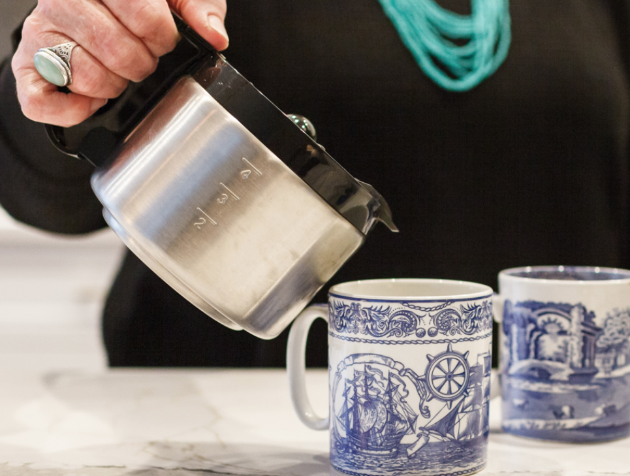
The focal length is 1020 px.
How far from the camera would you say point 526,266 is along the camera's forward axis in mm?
1117

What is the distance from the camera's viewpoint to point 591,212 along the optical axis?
1104mm

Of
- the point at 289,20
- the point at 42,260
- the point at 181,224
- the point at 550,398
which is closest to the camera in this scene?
the point at 181,224

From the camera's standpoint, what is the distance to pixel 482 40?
3.53 feet

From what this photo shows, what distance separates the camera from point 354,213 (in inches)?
21.7

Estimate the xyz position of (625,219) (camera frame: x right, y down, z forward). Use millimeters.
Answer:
(357, -21, 1150)

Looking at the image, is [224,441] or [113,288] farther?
[113,288]

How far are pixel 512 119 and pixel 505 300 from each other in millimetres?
441

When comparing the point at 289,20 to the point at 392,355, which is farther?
the point at 289,20

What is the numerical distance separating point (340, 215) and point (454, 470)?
0.56ft

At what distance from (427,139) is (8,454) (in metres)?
0.55

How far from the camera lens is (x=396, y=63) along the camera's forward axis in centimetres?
105

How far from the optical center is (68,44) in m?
0.59

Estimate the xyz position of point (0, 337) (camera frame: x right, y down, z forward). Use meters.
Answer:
(-0.54, 0.17, 1.82)

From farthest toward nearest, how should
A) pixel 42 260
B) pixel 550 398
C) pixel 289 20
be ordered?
pixel 42 260 > pixel 289 20 > pixel 550 398

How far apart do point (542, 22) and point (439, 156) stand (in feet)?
0.69

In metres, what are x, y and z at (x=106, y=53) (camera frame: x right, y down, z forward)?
(-0.12, -0.10, 0.58)

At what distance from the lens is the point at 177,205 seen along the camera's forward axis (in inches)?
22.0

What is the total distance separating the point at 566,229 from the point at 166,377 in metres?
0.47

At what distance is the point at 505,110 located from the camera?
1.08 metres

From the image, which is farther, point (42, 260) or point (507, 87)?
point (42, 260)

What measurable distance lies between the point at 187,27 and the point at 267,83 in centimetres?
45

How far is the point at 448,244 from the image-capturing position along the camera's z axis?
41.9 inches
